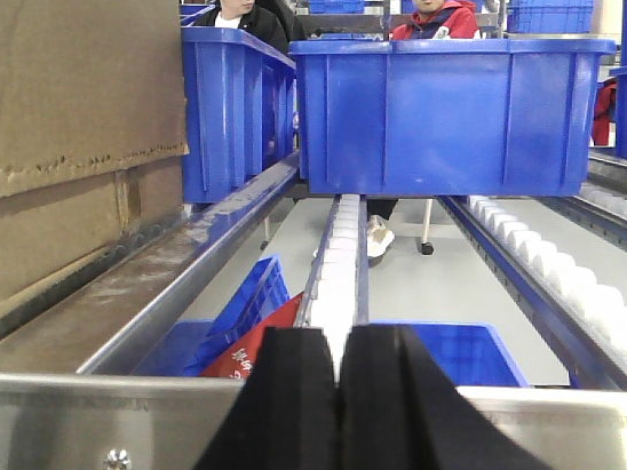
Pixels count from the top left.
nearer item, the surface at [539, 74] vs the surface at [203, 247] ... surface at [203, 247]
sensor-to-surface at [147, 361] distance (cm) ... 26
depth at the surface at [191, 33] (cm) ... 56
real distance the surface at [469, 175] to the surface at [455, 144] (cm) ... 4
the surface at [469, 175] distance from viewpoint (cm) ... 65
